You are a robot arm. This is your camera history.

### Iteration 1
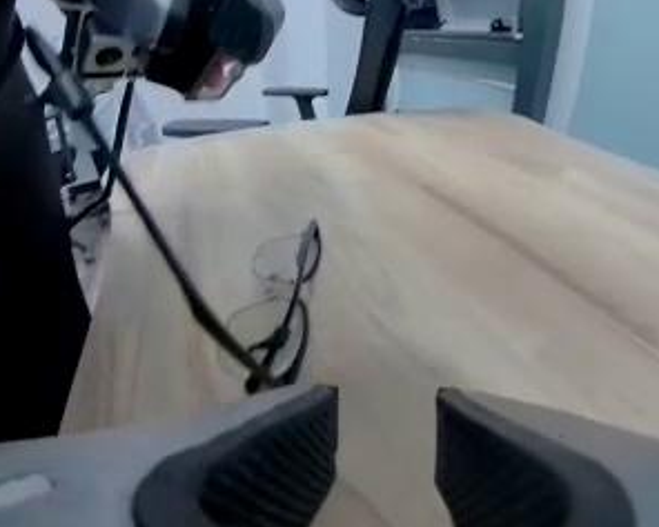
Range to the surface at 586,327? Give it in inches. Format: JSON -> {"value_in": 6.7}
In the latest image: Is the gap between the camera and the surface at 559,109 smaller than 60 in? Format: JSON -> {"value": true}

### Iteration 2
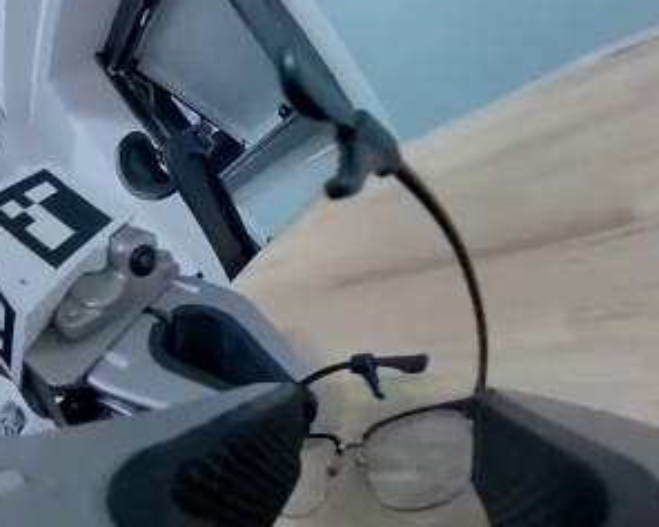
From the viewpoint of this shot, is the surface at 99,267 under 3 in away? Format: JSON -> {"value": false}
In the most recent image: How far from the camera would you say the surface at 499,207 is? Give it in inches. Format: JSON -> {"value_in": 10.1}
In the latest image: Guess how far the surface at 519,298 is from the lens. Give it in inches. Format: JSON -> {"value_in": 7.0}
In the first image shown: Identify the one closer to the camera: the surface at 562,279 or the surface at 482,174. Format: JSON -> {"value": "surface at 562,279"}
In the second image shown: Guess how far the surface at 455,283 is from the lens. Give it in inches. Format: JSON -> {"value_in": 9.0}
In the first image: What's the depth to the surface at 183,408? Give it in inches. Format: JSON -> {"value_in": 6.2}
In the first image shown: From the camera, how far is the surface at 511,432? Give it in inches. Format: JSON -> {"value_in": 3.2}
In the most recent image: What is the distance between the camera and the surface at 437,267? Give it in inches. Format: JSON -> {"value_in": 10.1}
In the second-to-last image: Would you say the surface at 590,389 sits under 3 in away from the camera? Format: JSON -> {"value": false}
